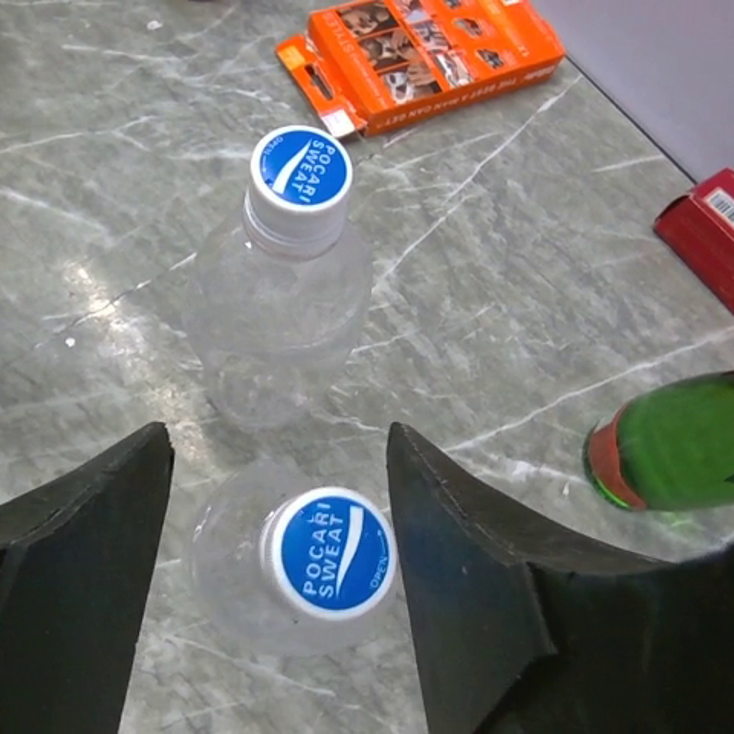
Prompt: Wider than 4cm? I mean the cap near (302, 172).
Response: no

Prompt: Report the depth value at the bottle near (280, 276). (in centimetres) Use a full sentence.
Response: The range from the camera to the bottle near (280, 276) is 19.4cm.

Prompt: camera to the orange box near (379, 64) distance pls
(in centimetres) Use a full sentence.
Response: The distance from the camera to the orange box near (379, 64) is 42.8cm.

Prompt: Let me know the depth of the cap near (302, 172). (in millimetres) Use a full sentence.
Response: From the lens, the cap near (302, 172) is about 167mm away.

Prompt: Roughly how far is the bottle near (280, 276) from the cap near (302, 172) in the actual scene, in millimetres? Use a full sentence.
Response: As the crow flies, the bottle near (280, 276) to the cap near (302, 172) is 37mm.

